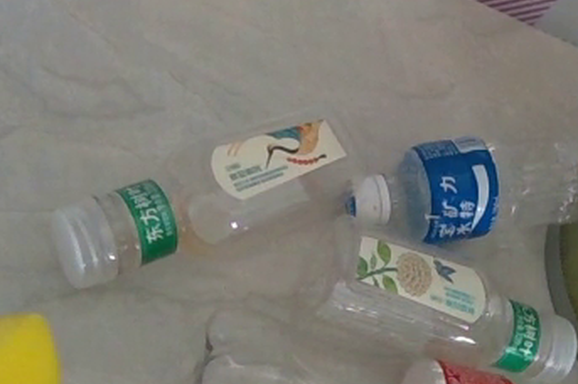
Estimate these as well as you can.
### Sorting the image centre and the white cap @ (85, 246) by x descending, which comes first, the centre or the object?
the centre

### Suppose the white cap @ (85, 246) slid a tiny bit left within the picture. Would its on-screen distance from the white-capped bottle @ (452, 189) grow?
yes

### If the image gets a direction arrow showing which way the white-capped bottle @ (452, 189) must move to reach the gripper, does it point left or right?
left

